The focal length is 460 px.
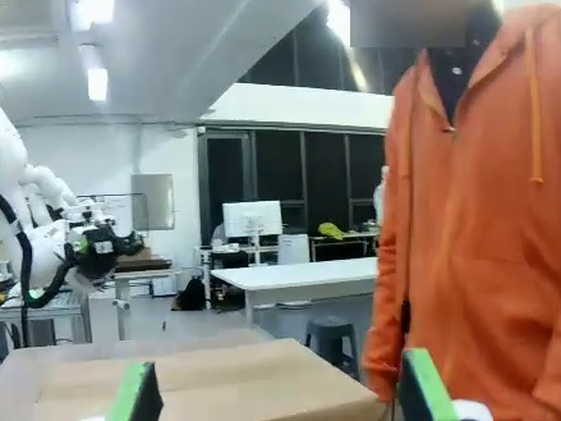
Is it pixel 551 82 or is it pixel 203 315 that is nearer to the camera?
pixel 551 82

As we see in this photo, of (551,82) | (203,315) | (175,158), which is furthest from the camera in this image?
(175,158)

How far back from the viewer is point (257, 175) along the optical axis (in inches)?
246.65

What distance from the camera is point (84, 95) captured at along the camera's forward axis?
4790mm

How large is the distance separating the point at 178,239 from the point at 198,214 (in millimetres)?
433

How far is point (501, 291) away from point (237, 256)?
4.61 metres

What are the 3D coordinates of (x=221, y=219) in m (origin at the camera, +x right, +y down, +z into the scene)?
(-0.780, 0.117, 6.105)

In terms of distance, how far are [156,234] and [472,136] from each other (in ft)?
18.39

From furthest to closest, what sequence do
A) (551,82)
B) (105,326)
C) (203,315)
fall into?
(203,315)
(105,326)
(551,82)

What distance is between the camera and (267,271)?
7.250 feet

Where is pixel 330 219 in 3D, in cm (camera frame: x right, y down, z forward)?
(71.4, 12.5, 658.2)

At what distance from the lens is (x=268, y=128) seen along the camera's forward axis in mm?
6337

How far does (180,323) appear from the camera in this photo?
4.67 m

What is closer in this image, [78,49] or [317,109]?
[78,49]

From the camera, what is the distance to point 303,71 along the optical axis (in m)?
6.15

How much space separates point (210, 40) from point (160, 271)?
2.37m

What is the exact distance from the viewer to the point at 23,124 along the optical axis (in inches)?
209.12

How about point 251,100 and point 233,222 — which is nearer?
point 233,222

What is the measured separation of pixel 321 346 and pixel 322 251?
348.1cm

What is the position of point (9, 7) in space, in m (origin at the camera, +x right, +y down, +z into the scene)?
(-1.987, -1.542, 2.790)

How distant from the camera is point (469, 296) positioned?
55.7 cm

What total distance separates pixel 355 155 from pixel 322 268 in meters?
4.65

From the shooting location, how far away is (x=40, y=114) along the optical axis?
5.10 m
